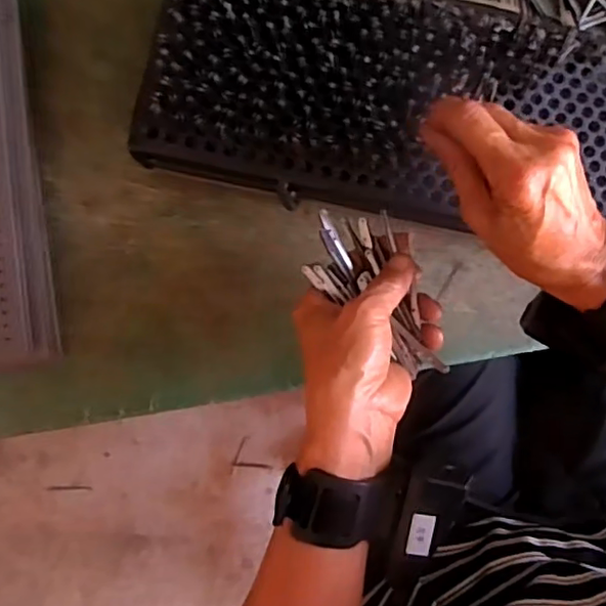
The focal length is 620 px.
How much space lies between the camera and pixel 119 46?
1.585ft

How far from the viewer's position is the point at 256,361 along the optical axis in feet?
1.479

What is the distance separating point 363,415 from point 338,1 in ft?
0.823

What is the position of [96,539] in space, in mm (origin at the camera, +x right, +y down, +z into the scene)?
(-304, 371, 1048)

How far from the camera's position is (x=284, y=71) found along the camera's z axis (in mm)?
382

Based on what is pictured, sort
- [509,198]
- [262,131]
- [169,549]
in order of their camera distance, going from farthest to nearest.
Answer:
[169,549] → [262,131] → [509,198]

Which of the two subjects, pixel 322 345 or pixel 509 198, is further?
pixel 322 345

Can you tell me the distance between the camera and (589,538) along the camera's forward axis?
396mm

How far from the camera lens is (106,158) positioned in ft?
1.563

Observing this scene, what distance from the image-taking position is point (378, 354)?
322 mm

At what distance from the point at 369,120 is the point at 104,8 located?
0.750 ft

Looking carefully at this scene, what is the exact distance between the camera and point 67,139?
0.475 m

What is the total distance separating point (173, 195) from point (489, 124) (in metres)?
0.260

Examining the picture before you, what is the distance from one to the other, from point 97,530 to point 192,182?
0.765 m

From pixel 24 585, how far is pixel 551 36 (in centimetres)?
106.1

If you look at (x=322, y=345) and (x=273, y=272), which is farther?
(x=273, y=272)

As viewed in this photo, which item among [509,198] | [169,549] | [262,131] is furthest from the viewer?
[169,549]

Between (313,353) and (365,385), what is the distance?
1.39 inches

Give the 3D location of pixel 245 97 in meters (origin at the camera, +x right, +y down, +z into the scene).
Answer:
(-0.030, -0.122, 0.385)

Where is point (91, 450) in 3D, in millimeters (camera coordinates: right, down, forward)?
(-315, 235, 1064)

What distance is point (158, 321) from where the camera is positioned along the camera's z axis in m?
0.460

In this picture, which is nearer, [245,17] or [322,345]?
[322,345]

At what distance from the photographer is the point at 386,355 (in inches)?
12.83
